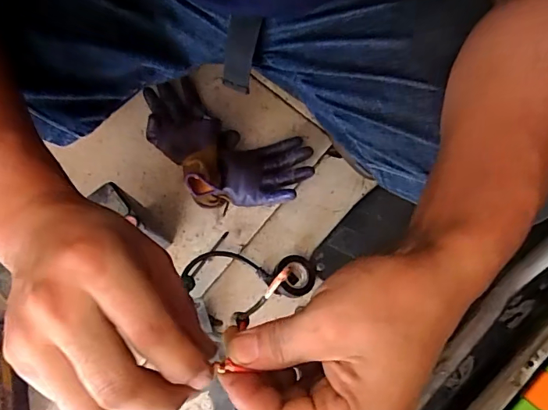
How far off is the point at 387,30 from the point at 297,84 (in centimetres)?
10.9

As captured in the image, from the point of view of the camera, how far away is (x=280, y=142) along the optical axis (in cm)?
71.3

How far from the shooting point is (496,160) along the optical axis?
0.259 m

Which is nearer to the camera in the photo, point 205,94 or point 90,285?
point 90,285

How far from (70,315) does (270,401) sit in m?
0.106

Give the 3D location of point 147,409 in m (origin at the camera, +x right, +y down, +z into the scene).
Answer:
(-0.057, 0.093, 0.205)

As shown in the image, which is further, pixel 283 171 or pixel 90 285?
pixel 283 171

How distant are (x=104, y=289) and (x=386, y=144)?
27.5 cm

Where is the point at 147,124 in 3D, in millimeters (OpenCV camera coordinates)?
(-204, -130, 731)

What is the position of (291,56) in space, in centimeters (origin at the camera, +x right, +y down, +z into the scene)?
(1.8, -14.9, 46.1)

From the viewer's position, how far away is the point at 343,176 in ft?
2.385

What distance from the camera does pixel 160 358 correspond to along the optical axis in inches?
8.15

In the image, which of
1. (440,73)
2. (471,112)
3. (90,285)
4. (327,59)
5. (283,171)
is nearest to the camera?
(90,285)

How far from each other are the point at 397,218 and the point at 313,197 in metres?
0.131

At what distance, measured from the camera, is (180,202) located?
0.717 m

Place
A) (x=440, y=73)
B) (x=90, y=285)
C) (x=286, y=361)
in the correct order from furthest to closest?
(x=440, y=73), (x=286, y=361), (x=90, y=285)

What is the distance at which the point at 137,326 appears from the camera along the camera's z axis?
0.669 feet

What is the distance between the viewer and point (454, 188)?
261mm

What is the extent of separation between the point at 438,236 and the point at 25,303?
0.685 feet

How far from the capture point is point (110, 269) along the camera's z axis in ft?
0.681

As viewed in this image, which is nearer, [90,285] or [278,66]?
[90,285]

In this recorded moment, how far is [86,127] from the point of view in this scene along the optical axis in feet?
1.553

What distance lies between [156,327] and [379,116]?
0.912ft
